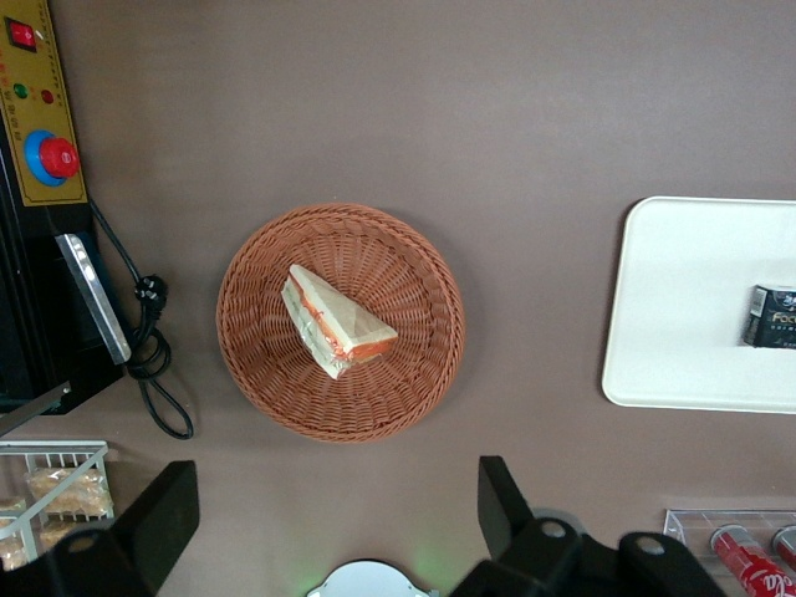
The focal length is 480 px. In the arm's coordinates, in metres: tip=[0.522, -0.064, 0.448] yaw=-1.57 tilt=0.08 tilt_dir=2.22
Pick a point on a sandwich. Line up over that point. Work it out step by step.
Sandwich: at (343, 336)
Going straight down, the gripper lands at: (411, 271)
Gap right in the picture ≈ -0.066 m
Gap up in the picture ≈ -0.051 m
Picture right, in the arm's axes = (cos(yaw), sin(yaw)) = (cos(-1.57), sin(-1.57)) = (0.001, -1.000)
Picture up, in the arm's axes = (-sin(yaw), cos(yaw)) = (1.000, 0.001)
Move = gap right × picture right + gap up × picture up = -0.066 × (0.001, -1.000) + (-0.051) × (1.000, 0.001) = (-0.051, 0.066) m
Target = tip + move = (0.522, -0.064) + (-0.051, 0.066) = (0.471, 0.002) m
Length of the move = √((-0.051)² + 0.066²) = 0.083 m
Lined up before the move (within 0.02 m)? 0.083 ≥ 0.02, so no
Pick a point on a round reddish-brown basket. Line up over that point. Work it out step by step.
Round reddish-brown basket: at (357, 248)
Going straight down, the gripper lands at: (411, 271)
Gap right in the picture ≈ -0.065 m
Gap up in the picture ≈ 0.029 m
Picture right, in the arm's axes = (cos(yaw), sin(yaw)) = (cos(-1.57), sin(-1.57)) = (0.001, -1.000)
Picture up, in the arm's axes = (-sin(yaw), cos(yaw)) = (1.000, 0.001)
Move = gap right × picture right + gap up × picture up = -0.065 × (0.001, -1.000) + 0.029 × (1.000, 0.001) = (0.029, 0.065) m
Target = tip + move = (0.522, -0.064) + (0.029, 0.065) = (0.551, 0.001) m
Length of the move = √(0.029² + 0.065²) = 0.071 m
Lined up before the move (within 0.02 m)? 0.071 ≥ 0.02, so no
